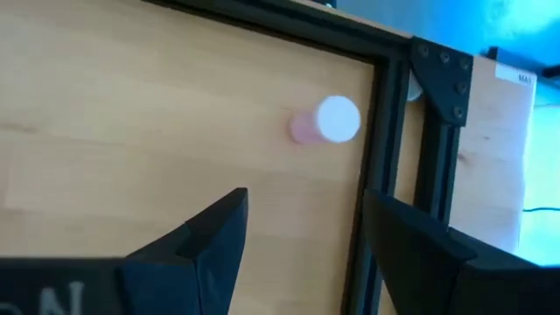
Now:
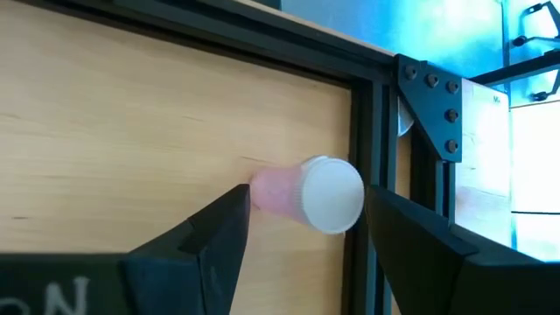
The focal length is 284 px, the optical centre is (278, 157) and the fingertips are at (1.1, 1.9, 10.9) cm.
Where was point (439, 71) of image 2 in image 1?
[452, 51]
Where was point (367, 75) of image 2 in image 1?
[385, 53]
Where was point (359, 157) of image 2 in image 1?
[374, 116]
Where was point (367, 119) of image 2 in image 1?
[382, 87]
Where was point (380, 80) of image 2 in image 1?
[396, 56]
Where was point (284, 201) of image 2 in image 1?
[311, 133]
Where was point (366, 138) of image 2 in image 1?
[381, 103]
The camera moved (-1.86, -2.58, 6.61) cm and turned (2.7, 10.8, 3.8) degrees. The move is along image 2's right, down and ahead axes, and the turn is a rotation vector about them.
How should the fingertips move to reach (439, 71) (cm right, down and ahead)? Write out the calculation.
Match in image 1: (452, 51)
Lens distortion: small
Corrected for the turn = (452, 51) rotated by (-2.7, -10.8, -3.8) degrees = (377, 66)
Parallax in x = 377 − 439 = -62 px
Pixels from centre = 377 − 278 = 99 px
Depth = (focal length × move right − pixels from centre × move ahead) / parallax = (284 × (-1.86) − 99 × 6.61) / (-62) = (-528.24 − 654.39) / (-62) = -1182.63 / (-62) = 19.1 cm
Right of the camera = (x − centre x) × depth / focal length = (439 − 278) × 19.1 / 284 = 10.8 cm
Down from the camera = (y − centre y) × depth / focal length = (71 − 157) × 19.1 / 284 = -5.8 cm
Offset = (right, down, depth) − fingertips = (10.8, -5.8, 19.1) − (1.1, 1.9, 10.9) = (9.7, -7.7, 8.2) cm
Would closing now pinch that exact spot? no
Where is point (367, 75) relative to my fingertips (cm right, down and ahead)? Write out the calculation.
Match in image 1: (385, 53)
Lens distortion: small
Corrected for the turn = (385, 53) rotated by (-2.7, -10.8, -3.8) degrees = (320, 68)
Parallax in x = 320 − 367 = -47 px
Pixels from centre = 320 − 278 = 42 px
Depth = (focal length × move right − pixels from centre × move ahead) / parallax = (284 × (-1.86) − 42 × 6.61) / (-47) = (-528.24 − 277.62) / (-47) = -805.86 / (-47) = 17.1 cm
Right of the camera = (x − centre x) × depth / focal length = (367 − 278) × 17.1 / 284 = 5.4 cm
Down from the camera = (y − centre y) × depth / focal length = (75 − 157) × 17.1 / 284 = -4.9 cm
Offset = (right, down, depth) − fingertips = (5.4, -4.9, 17.1) − (1.1, 1.9, 10.9) = (4.3, -6.8, 6.2) cm
Would closing now pinch that exact spot? no
